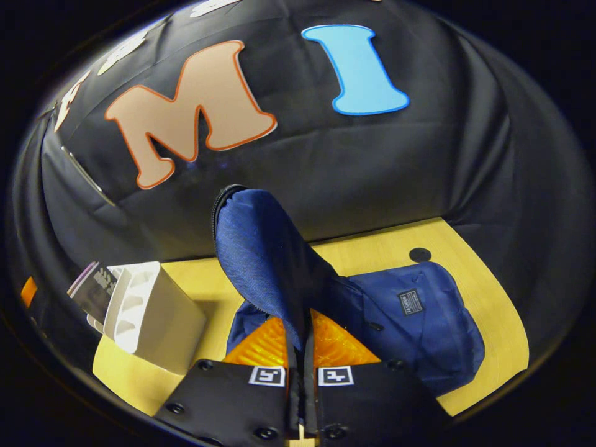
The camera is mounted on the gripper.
- What's the as-the-crow-flies distance from the point at (415, 352) to the point at (237, 138) (inches)?
= 20.0
- how far the point at (215, 341) from the point at (465, 193)
Answer in inches.
= 29.6
- Next: the point at (256, 251) or the point at (465, 193), which is closer to the camera?
= point at (256, 251)
- Check whether the point at (215, 341) lies at a greater depth than the point at (312, 226). Write 1 for yes and 0 for no.
= 0
- If you measured straight from the point at (296, 171) to the point at (256, 251) with a ruler, what would you get (inches)?
= 12.7
